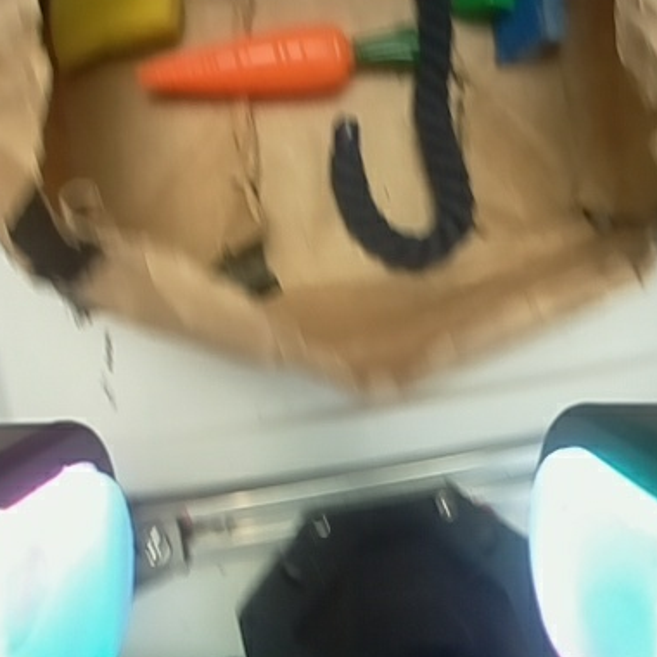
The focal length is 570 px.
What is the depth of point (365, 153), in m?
0.275
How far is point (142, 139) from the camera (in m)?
0.268
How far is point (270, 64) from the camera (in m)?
0.248
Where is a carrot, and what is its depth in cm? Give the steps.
Pixel: (248, 63)
Opposite edges: (143, 85), (355, 55)
Span in pixels = √((355 − 143)² + (85 − 55)²) = 214 px
Actual span ≈ 9.5 cm
Distance from the camera = focal length × actual span ÷ span in pixels = 570 × 9.5 ÷ 214 = 25.3 cm
